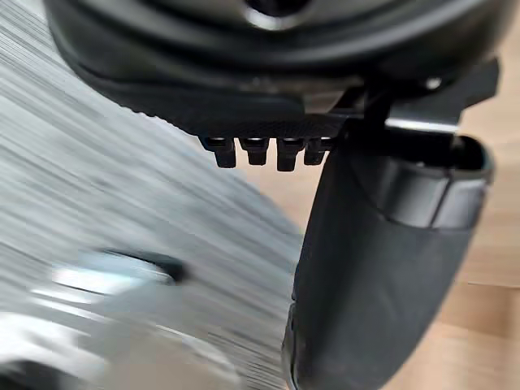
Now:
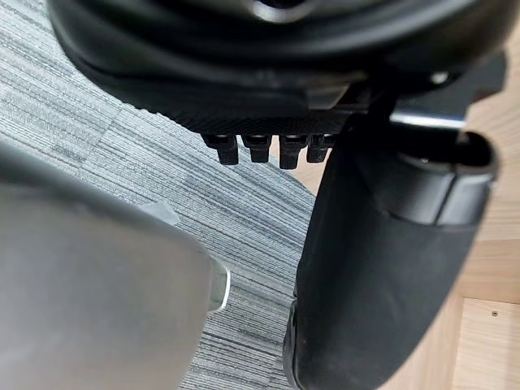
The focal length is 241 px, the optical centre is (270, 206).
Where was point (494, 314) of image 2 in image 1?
hidden
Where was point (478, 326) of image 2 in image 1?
hidden
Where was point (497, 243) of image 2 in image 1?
hidden
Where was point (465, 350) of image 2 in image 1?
hidden
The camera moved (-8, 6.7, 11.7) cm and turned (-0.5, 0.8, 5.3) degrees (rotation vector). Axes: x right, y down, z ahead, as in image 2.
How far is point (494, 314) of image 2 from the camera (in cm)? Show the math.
Match in image 1: hidden, so can't triangulate
Depth ~ 53.7 cm
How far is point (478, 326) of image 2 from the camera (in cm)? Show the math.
Match in image 1: hidden, so can't triangulate
Depth ~ 55.0 cm
